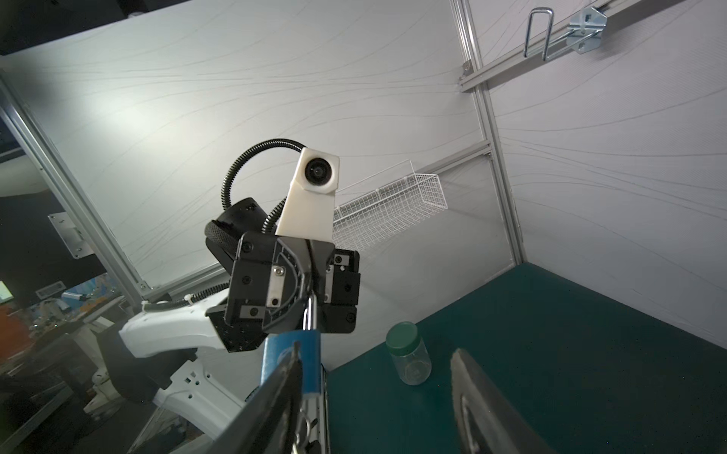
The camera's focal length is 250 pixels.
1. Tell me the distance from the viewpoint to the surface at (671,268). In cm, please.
48.1 cm
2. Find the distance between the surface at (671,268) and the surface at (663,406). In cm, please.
23.0 cm
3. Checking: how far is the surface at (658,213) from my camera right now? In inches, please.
18.3 in
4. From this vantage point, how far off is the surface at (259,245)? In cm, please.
19.8 cm
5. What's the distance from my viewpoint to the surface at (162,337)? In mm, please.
342 mm
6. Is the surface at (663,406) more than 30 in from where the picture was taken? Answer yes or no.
No
